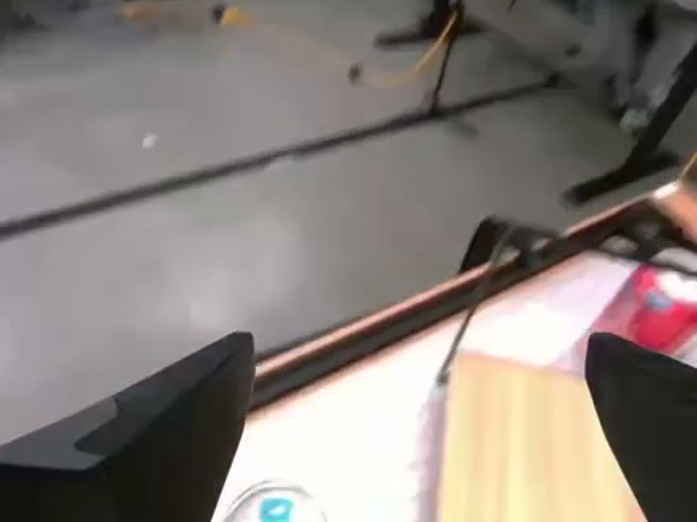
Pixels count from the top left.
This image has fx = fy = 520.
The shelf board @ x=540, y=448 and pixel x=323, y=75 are 7.8 feet apart.
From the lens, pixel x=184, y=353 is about 4.5 feet away.
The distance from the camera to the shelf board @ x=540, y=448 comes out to 1.2 feet.
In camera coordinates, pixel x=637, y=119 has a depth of 7.8 feet.
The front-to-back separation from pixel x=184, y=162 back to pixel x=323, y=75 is 1.8 feet.
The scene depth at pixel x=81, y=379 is 4.2 feet.
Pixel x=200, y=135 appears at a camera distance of 6.7 feet.
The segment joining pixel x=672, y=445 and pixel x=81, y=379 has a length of 4.7 feet.
